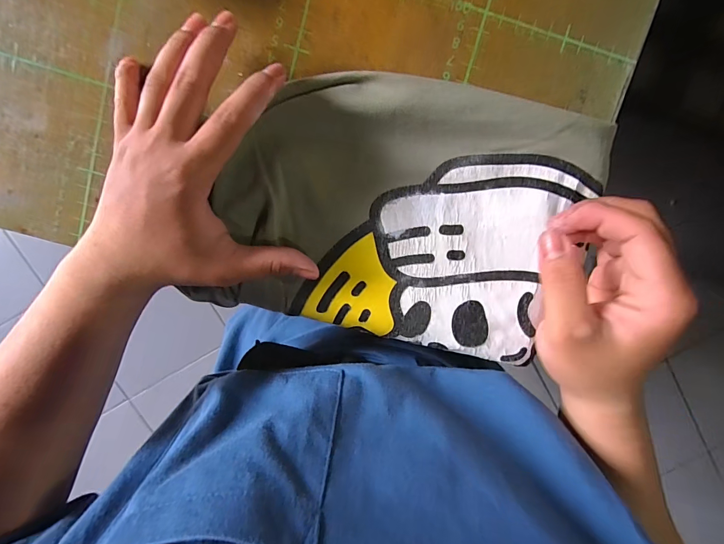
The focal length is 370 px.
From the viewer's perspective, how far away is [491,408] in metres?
0.222

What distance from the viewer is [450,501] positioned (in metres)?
0.165

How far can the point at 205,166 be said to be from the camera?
0.184 m

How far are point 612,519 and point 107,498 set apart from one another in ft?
0.797

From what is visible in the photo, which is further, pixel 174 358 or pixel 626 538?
pixel 174 358

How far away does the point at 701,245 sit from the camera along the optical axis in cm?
123.9

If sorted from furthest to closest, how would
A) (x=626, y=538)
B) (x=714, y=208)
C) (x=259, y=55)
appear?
(x=714, y=208), (x=259, y=55), (x=626, y=538)

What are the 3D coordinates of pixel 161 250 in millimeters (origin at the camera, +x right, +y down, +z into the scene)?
(-105, -11, 192)

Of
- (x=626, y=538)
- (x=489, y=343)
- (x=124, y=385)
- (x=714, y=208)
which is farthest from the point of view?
(x=714, y=208)

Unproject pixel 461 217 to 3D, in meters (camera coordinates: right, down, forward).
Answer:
(0.064, -0.035, 0.236)

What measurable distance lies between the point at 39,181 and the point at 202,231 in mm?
119

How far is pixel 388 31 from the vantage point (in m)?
0.221

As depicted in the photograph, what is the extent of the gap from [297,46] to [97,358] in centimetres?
21.0

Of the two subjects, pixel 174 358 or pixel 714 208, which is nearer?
pixel 174 358

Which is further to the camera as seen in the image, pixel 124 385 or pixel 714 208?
pixel 714 208

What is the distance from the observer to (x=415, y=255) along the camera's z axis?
0.236 metres

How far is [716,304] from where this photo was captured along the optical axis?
1289 mm

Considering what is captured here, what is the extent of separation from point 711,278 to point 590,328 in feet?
4.944

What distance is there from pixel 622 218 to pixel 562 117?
0.078 meters

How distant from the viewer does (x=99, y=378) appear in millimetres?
214

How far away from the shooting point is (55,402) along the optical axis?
192 mm

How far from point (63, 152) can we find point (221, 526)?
22.5 cm

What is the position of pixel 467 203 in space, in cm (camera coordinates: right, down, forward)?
(6.7, -4.3, 23.5)
